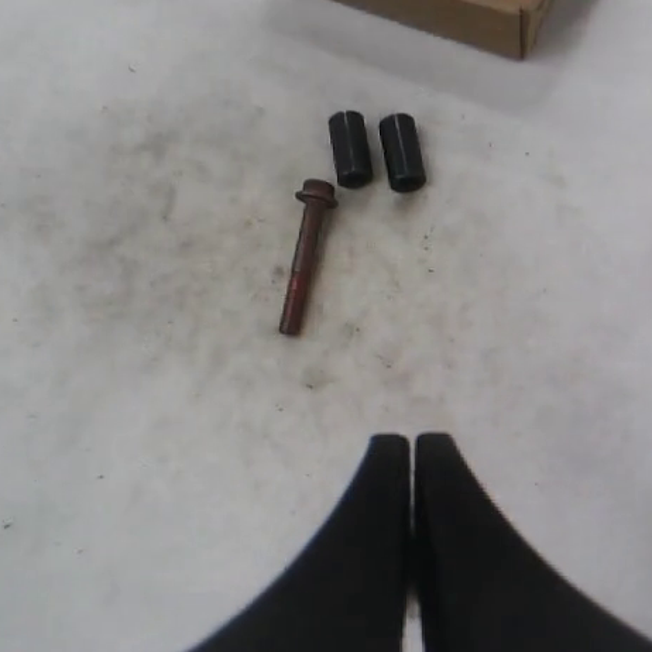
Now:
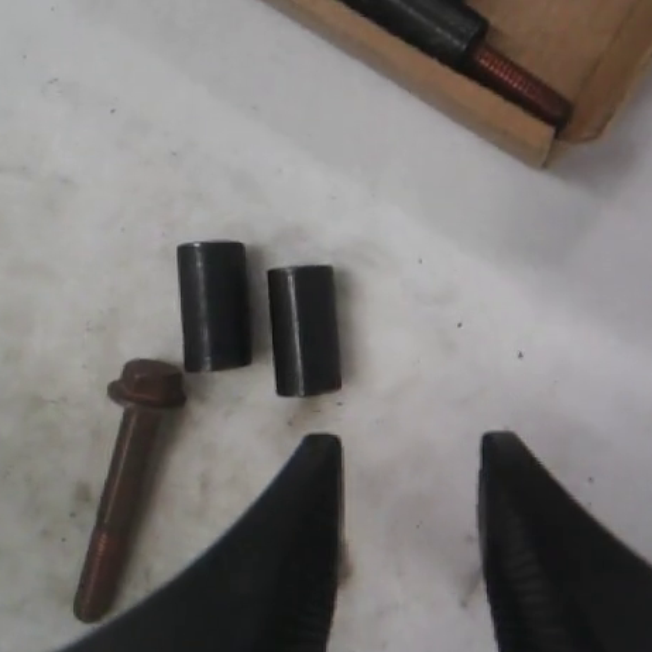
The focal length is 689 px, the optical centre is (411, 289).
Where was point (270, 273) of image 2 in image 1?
[380, 126]
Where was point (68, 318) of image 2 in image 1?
[267, 177]
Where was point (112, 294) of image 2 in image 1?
[291, 161]
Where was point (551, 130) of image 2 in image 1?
[519, 4]
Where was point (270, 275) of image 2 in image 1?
[380, 128]
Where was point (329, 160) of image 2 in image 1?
[407, 76]
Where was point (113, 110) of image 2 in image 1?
[288, 71]
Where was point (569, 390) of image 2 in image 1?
[558, 169]
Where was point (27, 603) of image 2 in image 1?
[245, 341]
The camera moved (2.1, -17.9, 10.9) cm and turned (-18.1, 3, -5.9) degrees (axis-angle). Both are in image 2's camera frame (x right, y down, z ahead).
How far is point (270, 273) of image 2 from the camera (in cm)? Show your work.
Match in image 1: (380, 126)
Lens distortion: small
Corrected for the turn = (380, 126) rotated by (18.1, -3, 5.9) degrees = (368, -137)
Disparity in y = -137 - 273 = -410 px
Pixels from centre = -137 - 289 = -426 px
Depth = (focal length * move down - pixels from centre * move ahead) / disparity = (689 * (-17.9) - (-426) * 10.9) / (-410) = (-12333.1 - (-4643.4)) / (-410) = -7689.7 / (-410) = 18.8 cm
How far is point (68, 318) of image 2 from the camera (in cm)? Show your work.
Match in image 1: (267, 177)
Lens distortion: small
Corrected for the turn = (267, 177) rotated by (18.1, -3, 5.9) degrees = (236, -89)
Disparity in y = -89 - 318 = -407 px
Pixels from centre = -89 - 289 = -378 px
Depth = (focal length * move down - pixels from centre * move ahead) / disparity = (689 * (-17.9) - (-378) * 10.9) / (-407) = (-12333.1 - (-4120.2)) / (-407) = -8212.9 / (-407) = 20.2 cm
